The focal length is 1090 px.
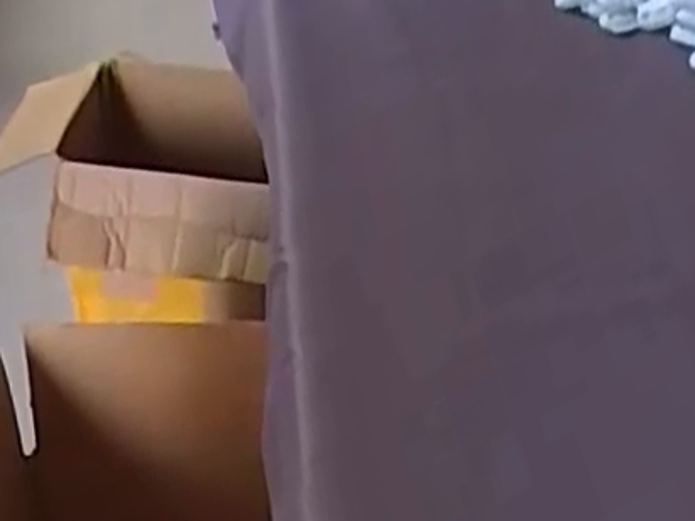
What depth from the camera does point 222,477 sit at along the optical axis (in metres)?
0.892

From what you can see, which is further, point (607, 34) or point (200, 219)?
point (200, 219)

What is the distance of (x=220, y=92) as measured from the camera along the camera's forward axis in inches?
46.86

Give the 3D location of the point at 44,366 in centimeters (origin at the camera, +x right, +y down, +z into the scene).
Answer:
(-21.5, 7.5, 77.3)

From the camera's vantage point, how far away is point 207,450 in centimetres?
87.1

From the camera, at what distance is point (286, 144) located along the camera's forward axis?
1.699ft

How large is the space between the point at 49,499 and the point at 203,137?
1.578 ft

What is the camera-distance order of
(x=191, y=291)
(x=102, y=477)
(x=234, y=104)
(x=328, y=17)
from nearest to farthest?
(x=328, y=17), (x=102, y=477), (x=191, y=291), (x=234, y=104)

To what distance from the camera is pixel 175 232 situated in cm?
107.2

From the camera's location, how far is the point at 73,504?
0.876m

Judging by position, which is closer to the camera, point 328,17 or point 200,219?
point 328,17

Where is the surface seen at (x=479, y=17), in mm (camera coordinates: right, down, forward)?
(81, -149, 670)

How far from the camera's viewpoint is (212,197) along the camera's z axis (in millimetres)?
1053

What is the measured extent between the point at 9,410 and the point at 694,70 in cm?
52.5

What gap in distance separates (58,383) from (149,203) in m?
0.310

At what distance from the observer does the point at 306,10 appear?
63.2cm

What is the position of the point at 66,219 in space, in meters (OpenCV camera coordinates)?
(-0.270, -0.040, 1.046)

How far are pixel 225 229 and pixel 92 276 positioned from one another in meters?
0.137

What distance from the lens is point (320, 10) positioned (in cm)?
62.9

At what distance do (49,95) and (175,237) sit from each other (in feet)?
0.919

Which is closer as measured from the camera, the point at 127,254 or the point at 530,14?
the point at 530,14

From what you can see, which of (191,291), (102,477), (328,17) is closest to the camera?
(328,17)

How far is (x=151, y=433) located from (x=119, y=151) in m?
0.434
